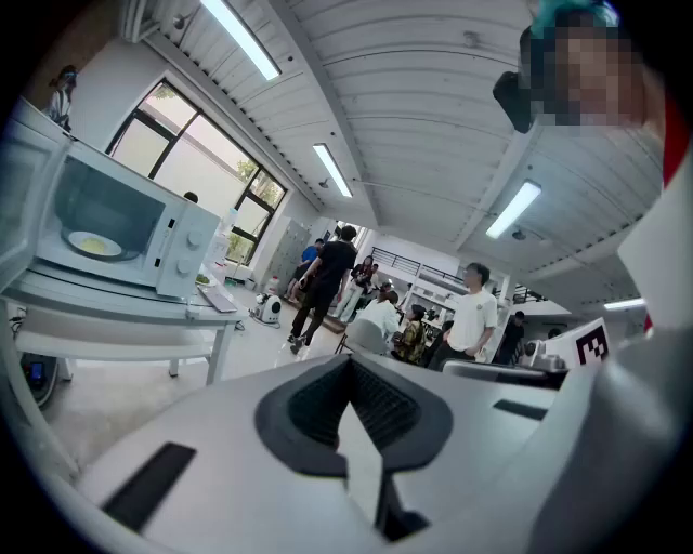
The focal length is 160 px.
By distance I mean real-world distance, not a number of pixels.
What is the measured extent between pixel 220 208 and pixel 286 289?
2.15 m

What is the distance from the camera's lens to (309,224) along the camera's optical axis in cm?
409.5

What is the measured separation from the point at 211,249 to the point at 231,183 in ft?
4.34

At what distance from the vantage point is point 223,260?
2107mm

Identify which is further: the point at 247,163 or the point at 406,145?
the point at 247,163

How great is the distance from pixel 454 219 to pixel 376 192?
4.568 feet

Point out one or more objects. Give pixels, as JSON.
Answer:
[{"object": "plate", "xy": [95, 246]}]

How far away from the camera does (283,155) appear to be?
8.487 feet

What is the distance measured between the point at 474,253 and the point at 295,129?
12.416 feet

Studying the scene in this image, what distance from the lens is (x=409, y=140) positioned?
1.44 metres

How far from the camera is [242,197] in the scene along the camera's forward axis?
2.60 metres

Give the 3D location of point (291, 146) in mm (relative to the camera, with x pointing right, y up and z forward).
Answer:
(-947, 2160, 2273)

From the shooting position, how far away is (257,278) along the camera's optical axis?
299.4 cm

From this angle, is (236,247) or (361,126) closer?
(361,126)

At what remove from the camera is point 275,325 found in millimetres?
2010

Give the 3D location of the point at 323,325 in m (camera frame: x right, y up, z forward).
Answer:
(-0.439, -0.919, 2.825)

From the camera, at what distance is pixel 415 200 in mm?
2421

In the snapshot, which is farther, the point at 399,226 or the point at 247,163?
the point at 399,226
